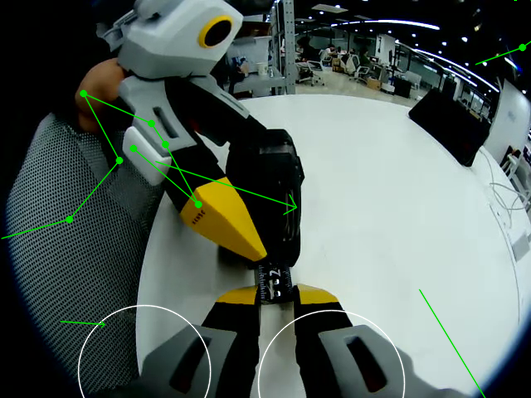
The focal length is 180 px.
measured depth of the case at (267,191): 9.6 cm
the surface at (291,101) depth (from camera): 37.0 cm
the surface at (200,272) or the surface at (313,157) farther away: the surface at (313,157)
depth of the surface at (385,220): 15.2 cm
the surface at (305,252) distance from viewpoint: 14.0 cm
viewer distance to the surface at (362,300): 10.9 cm
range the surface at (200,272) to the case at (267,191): 9.4 cm
